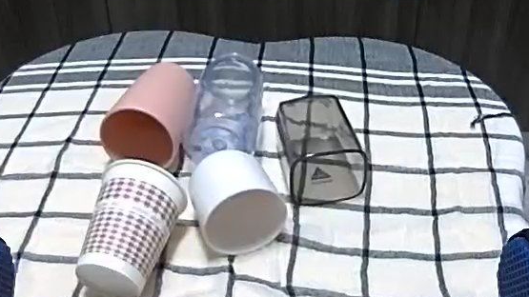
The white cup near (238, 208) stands 6.4cm high.
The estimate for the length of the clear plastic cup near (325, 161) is 10.2cm.
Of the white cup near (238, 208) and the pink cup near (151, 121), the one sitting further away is the pink cup.
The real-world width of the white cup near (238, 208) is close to 6.5cm.
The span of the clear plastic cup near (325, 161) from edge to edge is 6.7cm.
